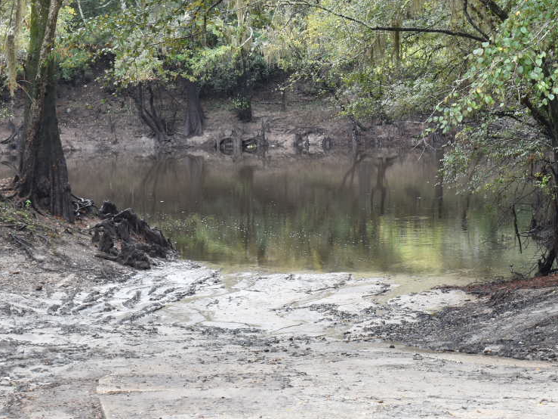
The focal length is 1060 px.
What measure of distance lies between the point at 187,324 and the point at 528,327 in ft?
15.2

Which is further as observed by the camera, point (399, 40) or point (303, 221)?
point (303, 221)

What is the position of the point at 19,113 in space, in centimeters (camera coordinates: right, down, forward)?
(-1483, -546, 6028)

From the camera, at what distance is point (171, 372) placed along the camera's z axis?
872 cm

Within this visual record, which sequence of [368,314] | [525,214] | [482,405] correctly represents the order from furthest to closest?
[525,214]
[368,314]
[482,405]

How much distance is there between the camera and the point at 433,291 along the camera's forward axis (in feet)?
55.2

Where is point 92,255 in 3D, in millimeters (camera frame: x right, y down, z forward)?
(-3500, 851, 19975)

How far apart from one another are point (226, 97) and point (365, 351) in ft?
172

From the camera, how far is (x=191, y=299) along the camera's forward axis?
16826mm

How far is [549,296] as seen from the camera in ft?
45.2

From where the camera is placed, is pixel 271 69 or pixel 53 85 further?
pixel 271 69

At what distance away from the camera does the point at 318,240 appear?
24887mm

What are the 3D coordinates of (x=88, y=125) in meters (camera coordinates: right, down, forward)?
(-10.97, -4.81, 60.88)

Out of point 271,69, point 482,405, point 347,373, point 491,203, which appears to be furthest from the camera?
point 271,69

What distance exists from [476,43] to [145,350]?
6748mm

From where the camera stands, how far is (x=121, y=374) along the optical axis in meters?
8.51

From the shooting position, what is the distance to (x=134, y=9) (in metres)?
11.1

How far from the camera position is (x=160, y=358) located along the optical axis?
9.97 m

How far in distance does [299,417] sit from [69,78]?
52933mm

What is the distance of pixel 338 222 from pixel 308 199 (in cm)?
629

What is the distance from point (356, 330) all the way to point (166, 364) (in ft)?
16.0

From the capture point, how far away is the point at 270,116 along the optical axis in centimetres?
6163

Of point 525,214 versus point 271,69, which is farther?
point 271,69
